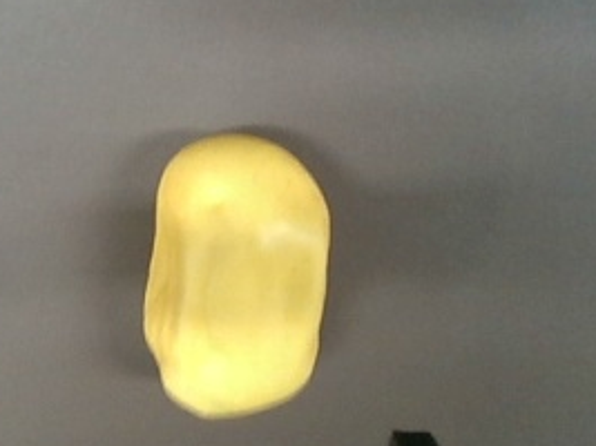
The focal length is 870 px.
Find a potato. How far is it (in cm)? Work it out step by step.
Position in the image: (237, 275)
Edges: (221, 418), (255, 137)
Span in the image = sqrt((255 - 221)^2 + (418 - 137)^2) = 283 px
Actual span ≈ 8.3 cm
Distance from the camera = focal length * actual span / span in the image = 870 * 8.3 / 283 = 25.5 cm
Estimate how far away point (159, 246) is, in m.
0.253
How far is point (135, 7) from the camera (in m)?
0.272
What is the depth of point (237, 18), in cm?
27.3
